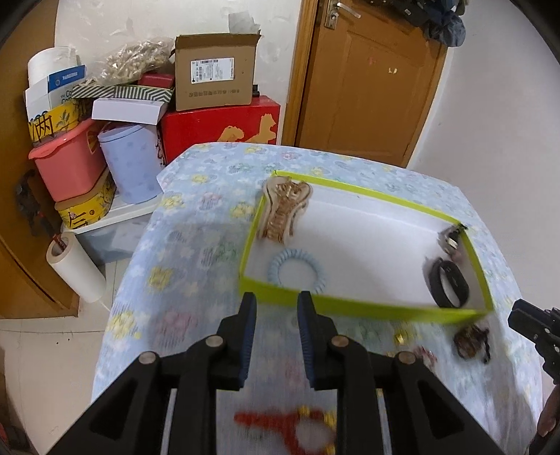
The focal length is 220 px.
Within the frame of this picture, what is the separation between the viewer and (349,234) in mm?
243

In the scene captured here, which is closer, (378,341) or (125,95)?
(378,341)

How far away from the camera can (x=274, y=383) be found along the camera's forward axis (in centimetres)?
12.9

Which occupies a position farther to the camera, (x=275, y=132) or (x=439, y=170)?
(x=439, y=170)

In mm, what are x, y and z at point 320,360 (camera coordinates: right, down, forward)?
(15, 46, 67)

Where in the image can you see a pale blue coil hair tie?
[297,270]

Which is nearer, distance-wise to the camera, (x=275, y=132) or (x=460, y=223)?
(x=460, y=223)

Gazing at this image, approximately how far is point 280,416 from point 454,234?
0.302m

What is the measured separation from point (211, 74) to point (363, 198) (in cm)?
58.5

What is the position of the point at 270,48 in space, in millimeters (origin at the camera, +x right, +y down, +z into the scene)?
(-29, -675, 636)

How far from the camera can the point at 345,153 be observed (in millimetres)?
1087

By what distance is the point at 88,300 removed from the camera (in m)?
0.557

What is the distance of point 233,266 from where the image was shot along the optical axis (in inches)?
7.71

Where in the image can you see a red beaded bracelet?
(282, 427)

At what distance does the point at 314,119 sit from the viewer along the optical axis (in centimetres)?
89.3

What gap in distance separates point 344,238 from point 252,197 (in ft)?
0.391

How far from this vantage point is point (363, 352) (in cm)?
6.6

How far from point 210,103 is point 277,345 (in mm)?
688

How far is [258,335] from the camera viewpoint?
0.154 m
